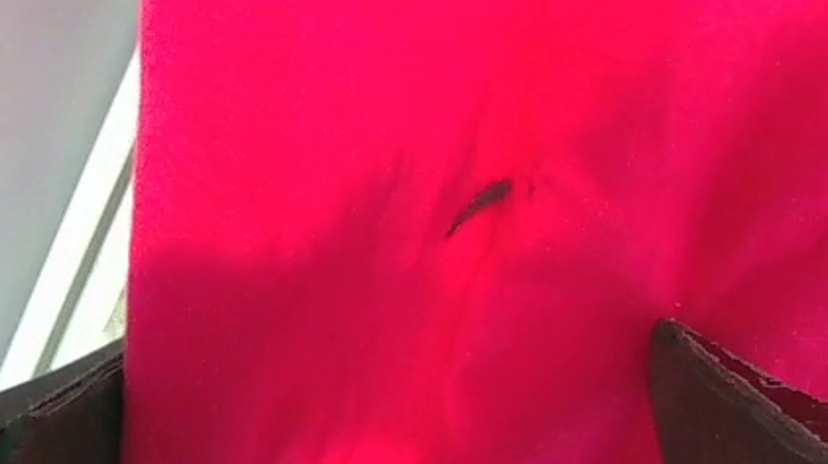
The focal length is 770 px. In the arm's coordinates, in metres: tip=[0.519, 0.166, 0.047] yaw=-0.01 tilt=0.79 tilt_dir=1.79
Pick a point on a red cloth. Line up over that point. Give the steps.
Red cloth: pixel (754, 16)
Where the gripper would land: (424, 334)
Error right in the picture ≈ 0.057 m
Error up in the picture ≈ 0.059 m
Picture right, in the arm's axes = (cos(yaw), sin(yaw)) = (cos(-0.01), sin(-0.01)) = (1.000, -0.010)
Picture up, in the arm's axes = (-sin(yaw), cos(yaw)) = (0.010, 1.000)
Move = error right × picture right + error up × picture up = 0.057 × (1.000, -0.010) + 0.059 × (0.010, 1.000) = (0.058, 0.058) m
Target = tip + move = (0.519, 0.166) + (0.058, 0.058) = (0.577, 0.224) m
Distance to move = √(0.058² + 0.058²) = 0.082 m
Already lined up (within 0.02 m)? 0.082 ≥ 0.02, so no
